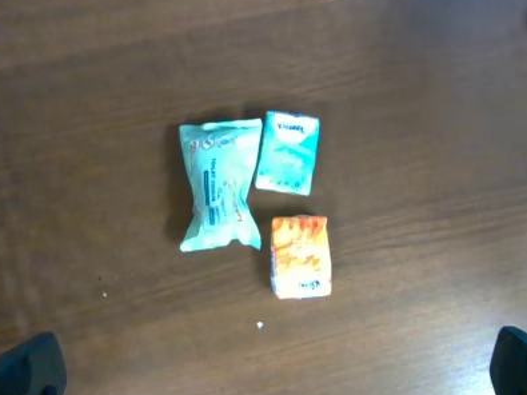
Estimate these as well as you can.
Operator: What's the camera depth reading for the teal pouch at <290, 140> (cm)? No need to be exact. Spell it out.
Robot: forty-one centimetres
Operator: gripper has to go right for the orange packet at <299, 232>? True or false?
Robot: true
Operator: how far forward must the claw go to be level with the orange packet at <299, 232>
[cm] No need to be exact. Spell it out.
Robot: twenty-eight centimetres
